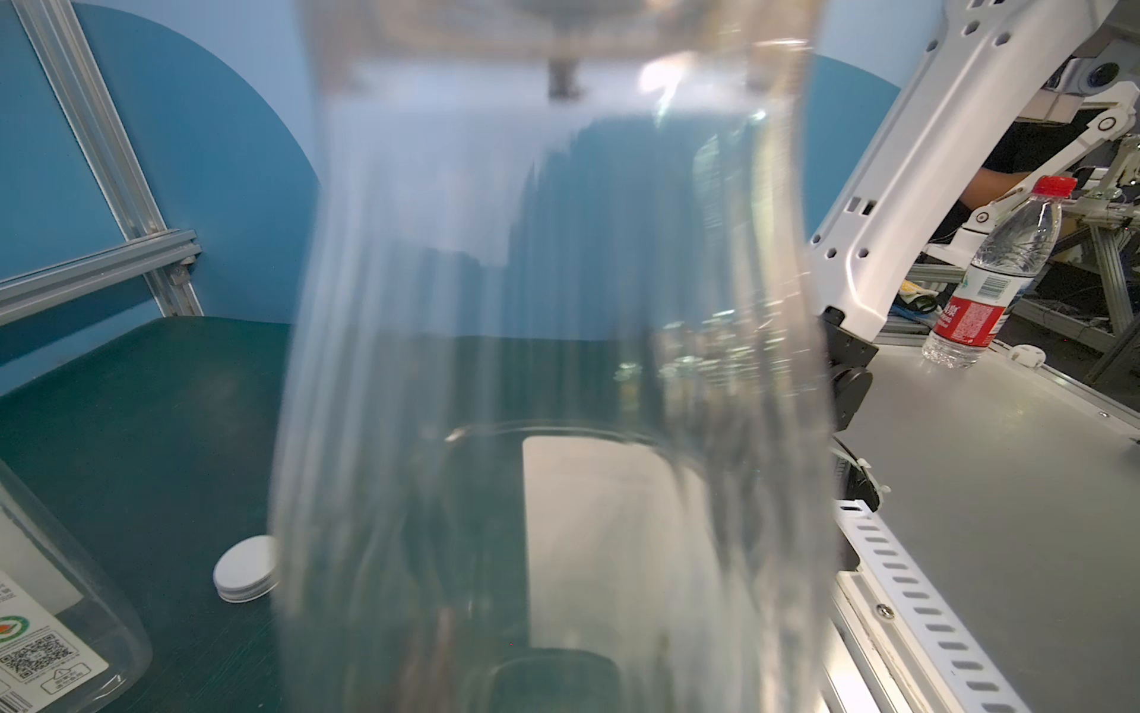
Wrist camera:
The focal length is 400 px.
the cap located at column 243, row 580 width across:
3.6cm
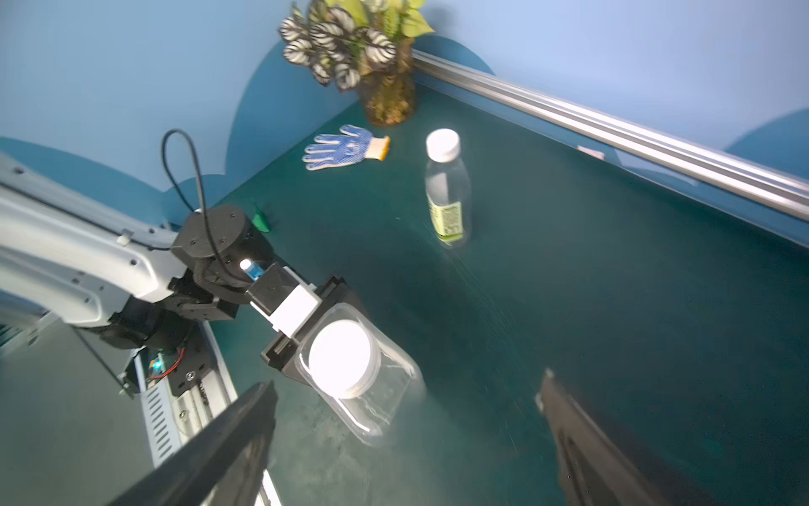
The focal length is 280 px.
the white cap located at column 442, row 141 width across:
4.1cm
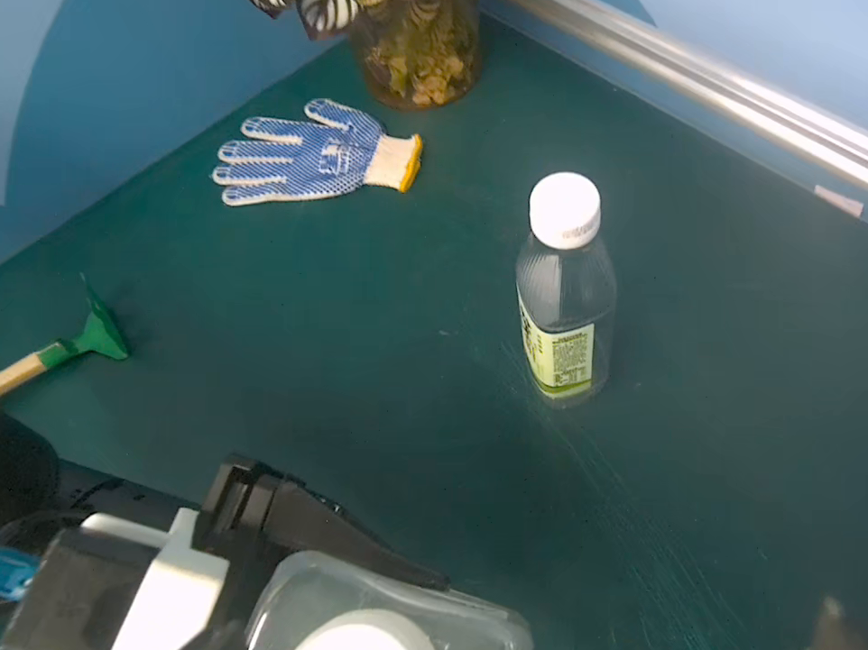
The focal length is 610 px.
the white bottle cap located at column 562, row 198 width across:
4.0cm
